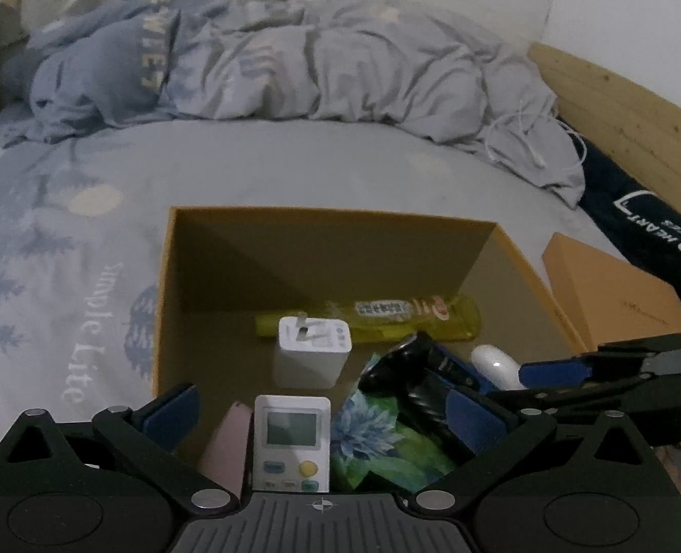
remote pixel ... 291,441
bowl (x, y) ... no bowl in view
